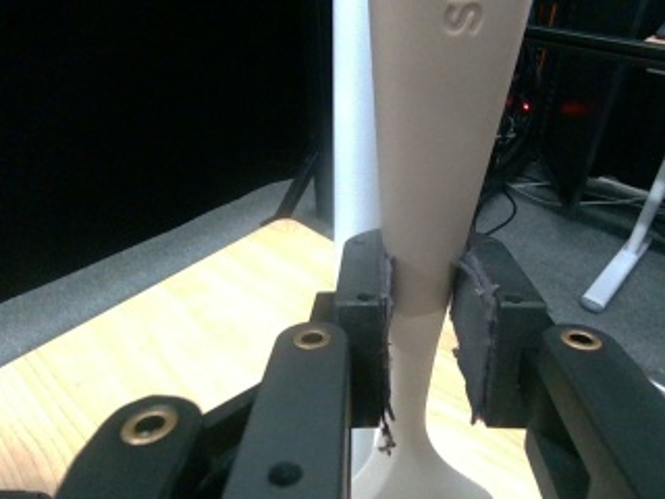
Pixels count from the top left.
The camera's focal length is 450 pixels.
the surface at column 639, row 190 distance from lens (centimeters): 181.1
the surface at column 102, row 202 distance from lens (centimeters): 138.3
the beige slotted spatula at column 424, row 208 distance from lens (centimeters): 8.0
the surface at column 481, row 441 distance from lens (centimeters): 39.1
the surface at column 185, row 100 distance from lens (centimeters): 141.9
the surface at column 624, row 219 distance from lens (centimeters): 169.4
